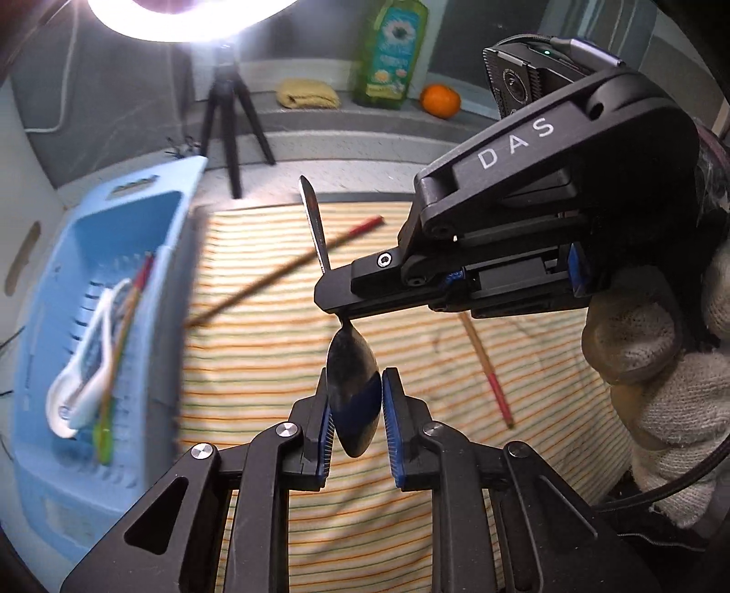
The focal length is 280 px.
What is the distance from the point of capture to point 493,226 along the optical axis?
0.242ft

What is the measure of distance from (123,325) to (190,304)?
90mm

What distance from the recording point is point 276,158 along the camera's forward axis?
382mm

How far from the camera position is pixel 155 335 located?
142mm

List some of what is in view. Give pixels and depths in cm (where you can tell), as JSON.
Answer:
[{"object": "yellow sponge", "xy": [308, 94], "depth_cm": 32.0}, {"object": "green bottle", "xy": [392, 50]}, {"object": "orange", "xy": [438, 101], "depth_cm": 37.3}, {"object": "white ceramic spoon", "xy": [87, 388]}, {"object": "tripod", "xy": [227, 122], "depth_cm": 25.7}, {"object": "blue basket", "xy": [41, 319]}]

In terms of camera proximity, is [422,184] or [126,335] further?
[126,335]

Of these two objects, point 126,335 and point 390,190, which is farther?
point 390,190

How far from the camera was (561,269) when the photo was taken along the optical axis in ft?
0.335

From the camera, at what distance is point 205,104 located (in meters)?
0.322

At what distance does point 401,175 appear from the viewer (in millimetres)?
423

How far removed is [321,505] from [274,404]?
0.267ft

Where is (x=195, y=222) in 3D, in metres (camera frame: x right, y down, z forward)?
(-0.177, -0.089, 0.249)

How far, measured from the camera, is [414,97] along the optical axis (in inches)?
16.55

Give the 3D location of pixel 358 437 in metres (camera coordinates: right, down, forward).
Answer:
(-0.001, 0.050, 0.098)

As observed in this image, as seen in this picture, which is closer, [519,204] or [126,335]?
[519,204]

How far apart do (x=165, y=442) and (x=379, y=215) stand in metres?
0.303

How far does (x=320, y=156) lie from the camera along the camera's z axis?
402mm

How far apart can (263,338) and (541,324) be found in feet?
0.935
